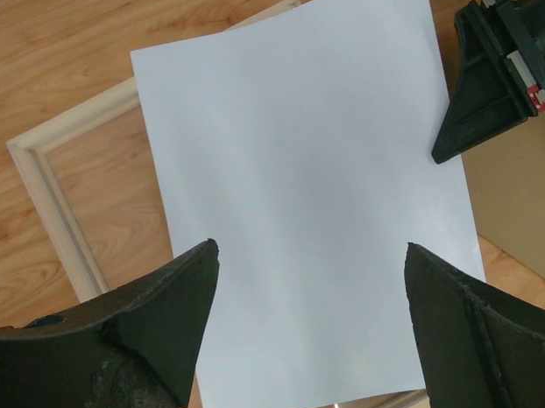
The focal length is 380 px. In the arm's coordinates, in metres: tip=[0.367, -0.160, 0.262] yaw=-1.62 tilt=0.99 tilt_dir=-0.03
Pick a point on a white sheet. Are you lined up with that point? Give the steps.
White sheet: pixel (294, 102)
Spot straight below the gripper: (317, 247)
Gap right in the image ≈ -0.023 m
Gap up in the image ≈ 0.139 m
Image right, in the arm's axes = (cos(yaw), sin(yaw)) = (cos(-1.62), sin(-1.62)) = (-0.049, -0.999)
Image up, in the arm's axes = (-sin(yaw), cos(yaw)) = (0.999, -0.049)
Move = gap right × image right + gap up × image up = -0.023 × (-0.049, -0.999) + 0.139 × (0.999, -0.049) = (0.140, 0.016) m
Target = tip + move = (0.367, -0.160) + (0.140, 0.016) = (0.507, -0.144) m
Length of the move = √(0.140² + 0.016²) = 0.141 m
Lined up (within 0.02 m)? 0.141 ≥ 0.02, so no
